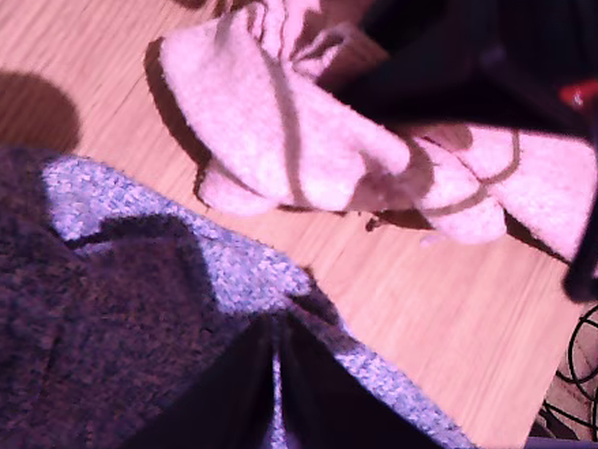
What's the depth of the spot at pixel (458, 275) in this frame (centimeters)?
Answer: Estimated at 25.8 cm.
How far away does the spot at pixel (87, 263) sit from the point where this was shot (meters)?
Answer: About 0.175 m from the camera.
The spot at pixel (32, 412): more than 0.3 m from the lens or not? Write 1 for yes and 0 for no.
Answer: 0
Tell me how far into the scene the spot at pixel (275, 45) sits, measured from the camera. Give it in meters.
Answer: Maybe 0.199 m.
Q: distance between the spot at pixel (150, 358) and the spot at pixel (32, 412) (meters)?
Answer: Estimated: 0.035 m.
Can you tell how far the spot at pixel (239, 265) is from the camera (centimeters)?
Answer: The spot at pixel (239, 265) sits about 21.0 cm away.
